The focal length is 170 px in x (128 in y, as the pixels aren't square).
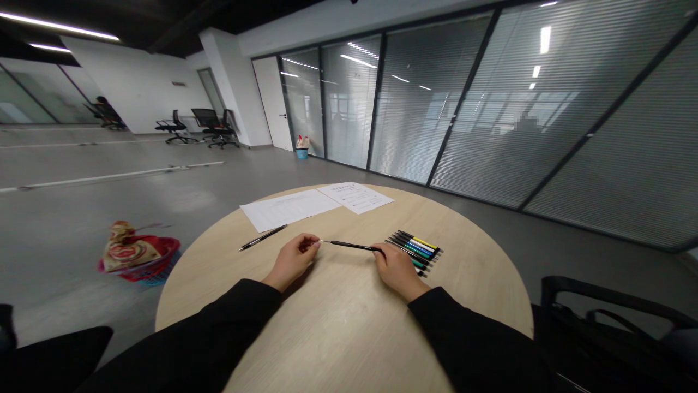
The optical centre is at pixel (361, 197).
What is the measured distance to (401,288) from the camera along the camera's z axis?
1.055 feet

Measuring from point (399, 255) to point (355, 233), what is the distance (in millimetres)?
209

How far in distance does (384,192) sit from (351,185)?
182 mm

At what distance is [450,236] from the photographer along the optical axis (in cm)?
54.6

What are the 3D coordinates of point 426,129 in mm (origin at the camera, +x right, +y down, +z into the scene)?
(2351, -3301, 6342)

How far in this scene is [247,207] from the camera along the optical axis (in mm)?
628

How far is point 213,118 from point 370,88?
4.778 m

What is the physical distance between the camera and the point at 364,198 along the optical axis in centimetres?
73.9

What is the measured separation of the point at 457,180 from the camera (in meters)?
2.838

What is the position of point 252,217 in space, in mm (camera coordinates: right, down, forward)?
(-358, 86, 571)

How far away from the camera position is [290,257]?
0.345 meters

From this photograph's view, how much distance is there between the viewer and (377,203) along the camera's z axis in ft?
2.306

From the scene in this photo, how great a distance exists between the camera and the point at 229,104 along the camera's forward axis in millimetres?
3991

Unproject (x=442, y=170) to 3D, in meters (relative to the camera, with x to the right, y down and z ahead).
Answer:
(1.351, -0.605, 2.908)

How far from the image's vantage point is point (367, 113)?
2.749 m

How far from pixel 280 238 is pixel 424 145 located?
6.026 meters
